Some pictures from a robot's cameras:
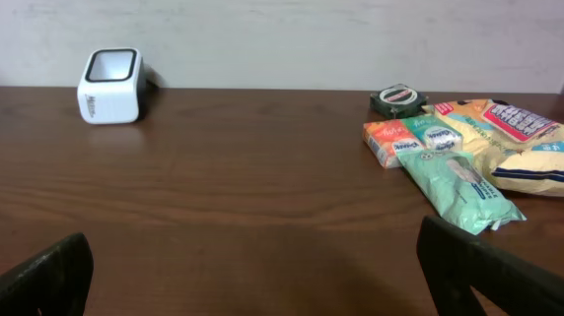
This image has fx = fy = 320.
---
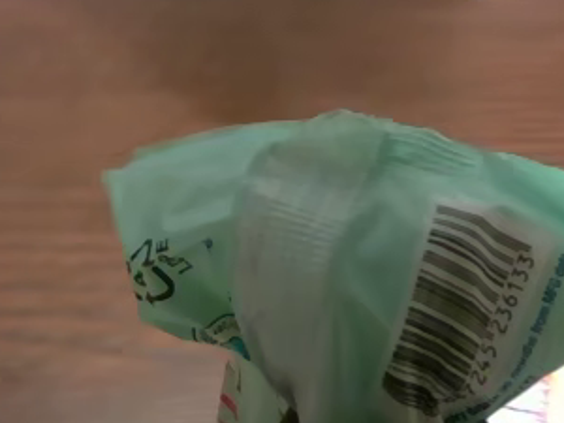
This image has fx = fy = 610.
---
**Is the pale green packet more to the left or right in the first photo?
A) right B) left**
A) right

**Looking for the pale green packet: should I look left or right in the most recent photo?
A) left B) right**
B) right

